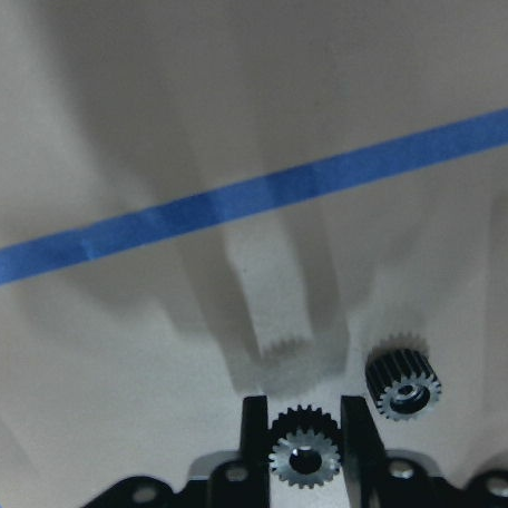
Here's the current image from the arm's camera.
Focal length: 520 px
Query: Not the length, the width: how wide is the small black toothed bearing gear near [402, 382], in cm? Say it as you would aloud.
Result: Two centimetres.
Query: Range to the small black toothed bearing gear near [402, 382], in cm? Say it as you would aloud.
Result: Sixteen centimetres.
